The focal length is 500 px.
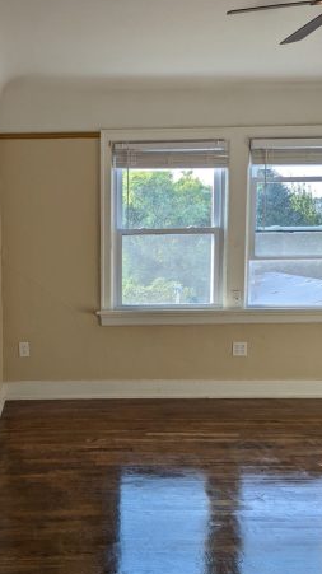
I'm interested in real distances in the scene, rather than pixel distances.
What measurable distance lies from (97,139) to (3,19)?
131 centimetres

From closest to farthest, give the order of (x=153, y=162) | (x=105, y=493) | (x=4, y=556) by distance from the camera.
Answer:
(x=4, y=556) < (x=105, y=493) < (x=153, y=162)

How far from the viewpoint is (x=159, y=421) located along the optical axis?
3555mm

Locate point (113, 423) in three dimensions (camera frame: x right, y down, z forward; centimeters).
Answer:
(-34, 98, 351)

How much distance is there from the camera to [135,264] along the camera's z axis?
4066 mm

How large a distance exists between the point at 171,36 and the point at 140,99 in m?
0.97

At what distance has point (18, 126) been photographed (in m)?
3.88

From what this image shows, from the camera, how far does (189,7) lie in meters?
2.64

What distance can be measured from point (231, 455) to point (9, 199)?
2548mm

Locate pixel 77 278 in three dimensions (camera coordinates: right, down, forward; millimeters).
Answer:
(-685, -69, 4026)

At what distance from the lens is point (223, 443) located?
319 centimetres

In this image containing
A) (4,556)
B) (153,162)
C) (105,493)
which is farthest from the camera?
(153,162)

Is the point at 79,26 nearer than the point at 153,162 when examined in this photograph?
Yes

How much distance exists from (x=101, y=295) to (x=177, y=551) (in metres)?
2.29

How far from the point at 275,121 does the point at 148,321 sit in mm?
1874

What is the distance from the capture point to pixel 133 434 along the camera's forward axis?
3307 mm

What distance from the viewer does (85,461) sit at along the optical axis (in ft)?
9.46

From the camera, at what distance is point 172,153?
156 inches

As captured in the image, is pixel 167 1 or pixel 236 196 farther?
pixel 236 196

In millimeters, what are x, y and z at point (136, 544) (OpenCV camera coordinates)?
(-105, 1123, 2105)

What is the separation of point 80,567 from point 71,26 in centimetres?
273

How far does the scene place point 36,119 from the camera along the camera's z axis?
3893 millimetres

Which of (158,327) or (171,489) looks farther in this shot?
(158,327)
